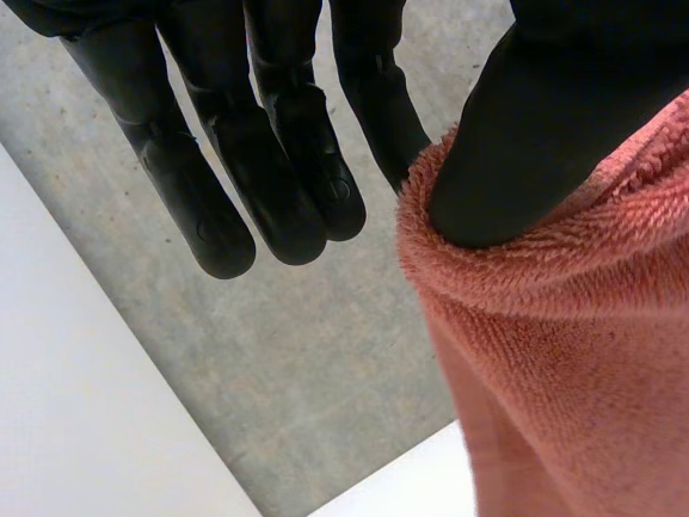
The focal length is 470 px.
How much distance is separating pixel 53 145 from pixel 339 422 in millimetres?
596

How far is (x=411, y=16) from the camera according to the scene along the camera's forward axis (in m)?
0.682

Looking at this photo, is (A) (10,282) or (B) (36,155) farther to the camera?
(B) (36,155)

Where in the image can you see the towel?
(588, 338)

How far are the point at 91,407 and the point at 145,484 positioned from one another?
0.109 metres

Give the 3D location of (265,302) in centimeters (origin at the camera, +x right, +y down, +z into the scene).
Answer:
(-11.8, 6.7, 70.5)

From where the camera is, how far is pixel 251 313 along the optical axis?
0.707 metres

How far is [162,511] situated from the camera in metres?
0.533

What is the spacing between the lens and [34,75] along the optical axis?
69.1 cm

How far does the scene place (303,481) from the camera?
71.9 cm

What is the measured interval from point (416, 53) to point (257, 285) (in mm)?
414

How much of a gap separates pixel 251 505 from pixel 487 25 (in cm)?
79.4

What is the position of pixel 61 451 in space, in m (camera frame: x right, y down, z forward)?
(-0.288, 0.197, 0.472)

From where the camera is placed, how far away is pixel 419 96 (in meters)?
0.688

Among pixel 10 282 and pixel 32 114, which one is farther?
pixel 32 114

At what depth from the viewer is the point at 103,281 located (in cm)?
70.5

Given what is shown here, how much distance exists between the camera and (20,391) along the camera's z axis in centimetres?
47.1
